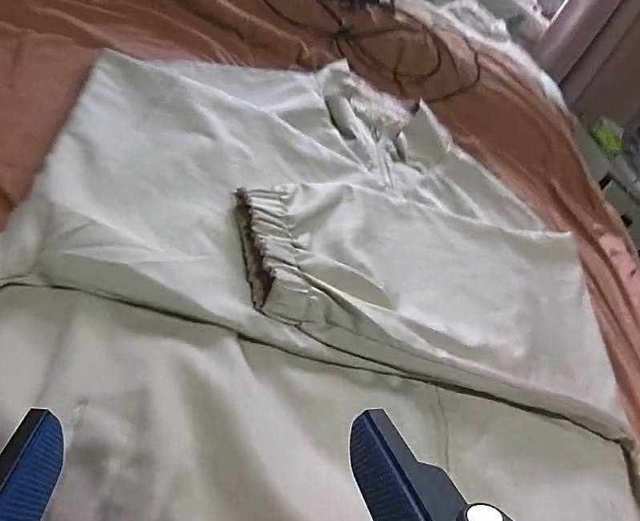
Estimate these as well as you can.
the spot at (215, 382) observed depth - 26.0 centimeters
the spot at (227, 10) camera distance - 58.2 centimeters
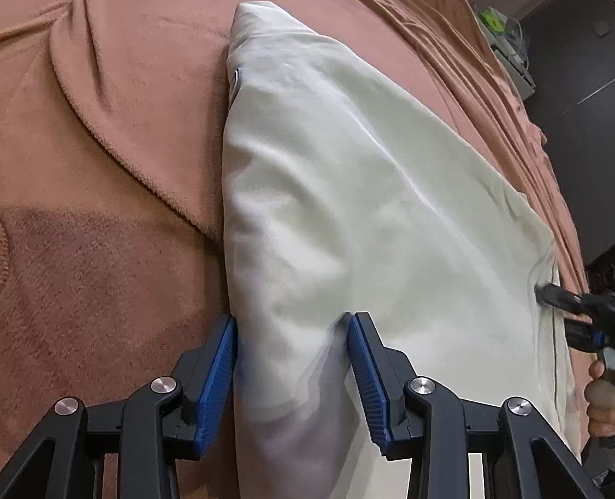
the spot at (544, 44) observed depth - 120.6 centimeters
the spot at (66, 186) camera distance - 11.1 centimeters
